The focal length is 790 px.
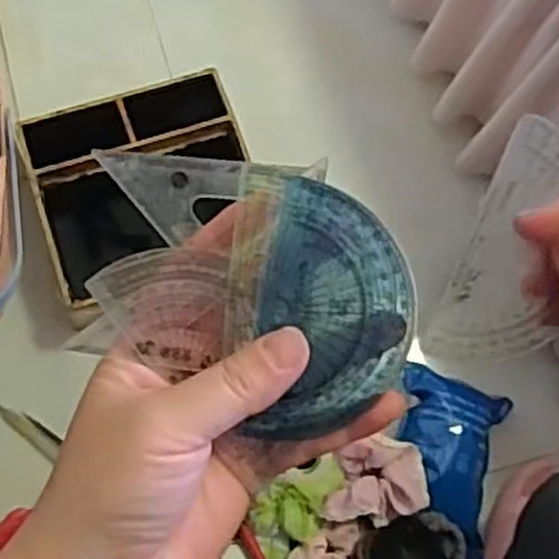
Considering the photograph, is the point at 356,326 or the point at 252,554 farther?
the point at 252,554

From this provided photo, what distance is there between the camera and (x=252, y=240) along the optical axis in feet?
0.927

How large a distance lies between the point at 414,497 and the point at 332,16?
1.868 feet

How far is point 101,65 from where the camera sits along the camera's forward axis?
0.903 meters

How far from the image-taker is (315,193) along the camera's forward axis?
10.98 inches

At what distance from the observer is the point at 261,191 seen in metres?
0.279

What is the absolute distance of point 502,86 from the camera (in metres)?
0.812

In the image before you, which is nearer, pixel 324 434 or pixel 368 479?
pixel 324 434

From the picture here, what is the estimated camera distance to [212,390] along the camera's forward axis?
10.47 inches

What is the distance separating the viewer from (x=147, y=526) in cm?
25.8

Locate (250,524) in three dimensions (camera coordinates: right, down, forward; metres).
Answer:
(-0.027, 0.220, 0.732)

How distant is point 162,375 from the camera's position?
28.7 cm

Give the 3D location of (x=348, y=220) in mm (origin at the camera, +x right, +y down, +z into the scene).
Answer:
(24, -21, 281)

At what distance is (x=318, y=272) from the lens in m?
0.284

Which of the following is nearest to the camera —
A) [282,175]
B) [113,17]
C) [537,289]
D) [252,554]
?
[282,175]

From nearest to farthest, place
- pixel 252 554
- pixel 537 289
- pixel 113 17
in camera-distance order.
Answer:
pixel 537 289 → pixel 252 554 → pixel 113 17

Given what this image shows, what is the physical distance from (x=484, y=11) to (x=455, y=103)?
0.101m

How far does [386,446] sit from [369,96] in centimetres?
41.6

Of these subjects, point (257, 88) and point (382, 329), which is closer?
point (382, 329)

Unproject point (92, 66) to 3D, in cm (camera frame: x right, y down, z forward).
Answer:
(-21.8, -24.9, 89.9)

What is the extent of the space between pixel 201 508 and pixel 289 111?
70.1 centimetres

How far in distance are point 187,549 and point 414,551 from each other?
1.541ft

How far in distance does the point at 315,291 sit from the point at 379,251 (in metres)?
0.026
